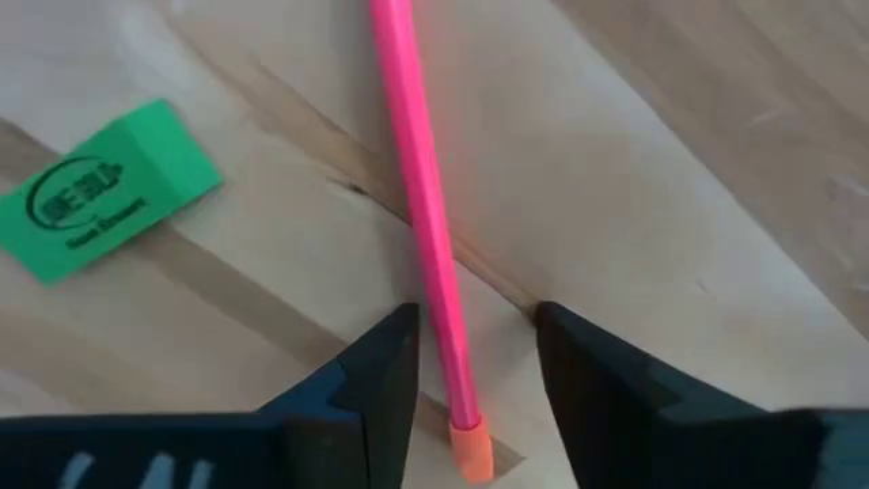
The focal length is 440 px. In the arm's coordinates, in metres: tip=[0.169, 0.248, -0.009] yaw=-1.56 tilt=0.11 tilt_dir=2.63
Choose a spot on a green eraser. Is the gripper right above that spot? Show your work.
Green eraser: at (109, 190)
Going straight down, the gripper lands at: (485, 319)
Offset right in the image ≈ -0.081 m
Offset up in the image ≈ 0.035 m
Image right, in the arm's axes = (cos(yaw), sin(yaw)) = (cos(-1.56), sin(-1.56)) = (0.011, -1.000)
Image up, in the arm's axes = (-sin(yaw), cos(yaw)) = (1.000, 0.011)
Move = offset right × image right + offset up × image up = -0.081 × (0.011, -1.000) + 0.035 × (1.000, 0.011) = (0.034, 0.081) m
New position = tip + move = (0.169, 0.248) + (0.034, 0.081) = (0.203, 0.329) m
Distance to move = √(0.034² + 0.081²) = 0.088 m
Lined up (within 0.02 m)? 0.088 ≥ 0.02, so no
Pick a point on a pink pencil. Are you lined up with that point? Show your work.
Pink pencil: at (424, 231)
Going straight down, the gripper lands at: (485, 319)
Offset right in the image ≈ -0.015 m
Offset up in the image ≈ 0.025 m
Image right, in the arm's axes = (cos(yaw), sin(yaw)) = (cos(-1.56), sin(-1.56)) = (0.011, -1.000)
Image up, in the arm's axes = (-sin(yaw), cos(yaw)) = (1.000, 0.011)
Move = offset right × image right + offset up × image up = -0.015 × (0.011, -1.000) + 0.025 × (1.000, 0.011) = (0.025, 0.015) m
New position = tip + move = (0.169, 0.248) + (0.025, 0.015) = (0.194, 0.263) m
Distance to move = √(0.025² + 0.015²) = 0.029 m
Lined up (within 0.02 m)? 0.029 ≥ 0.02, so no
